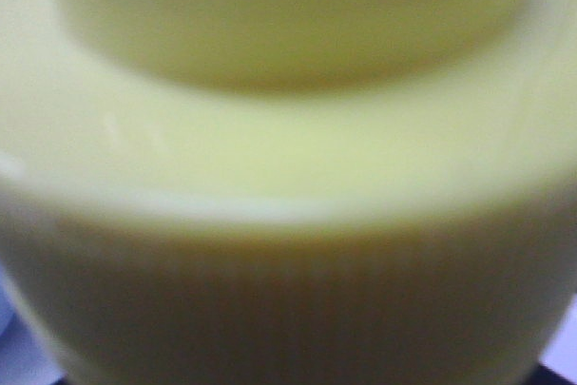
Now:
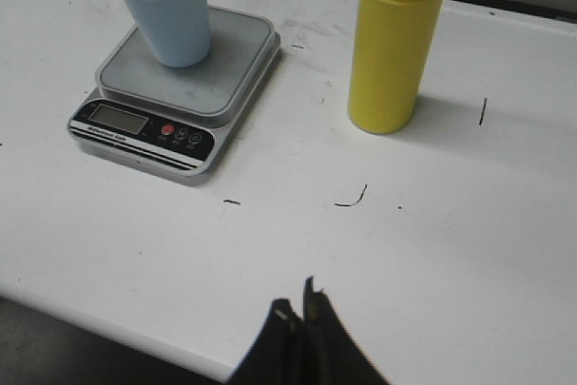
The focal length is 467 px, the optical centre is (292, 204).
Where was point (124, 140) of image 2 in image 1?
out of view
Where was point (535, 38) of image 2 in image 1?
out of view
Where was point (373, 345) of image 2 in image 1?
out of view
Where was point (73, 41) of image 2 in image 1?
out of view
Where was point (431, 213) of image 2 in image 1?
out of view
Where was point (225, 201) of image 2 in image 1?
out of view
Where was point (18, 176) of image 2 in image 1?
out of view
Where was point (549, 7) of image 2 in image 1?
out of view
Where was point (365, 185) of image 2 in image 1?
out of view
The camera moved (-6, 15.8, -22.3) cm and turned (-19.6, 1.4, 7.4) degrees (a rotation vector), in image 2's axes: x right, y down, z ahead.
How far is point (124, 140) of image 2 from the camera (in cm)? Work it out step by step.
In image 1: out of view, so can't triangulate
Estimated depth: about 43.2 cm
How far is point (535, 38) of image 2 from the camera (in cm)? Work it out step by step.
In image 1: out of view, so can't triangulate
Estimated depth: about 52.0 cm
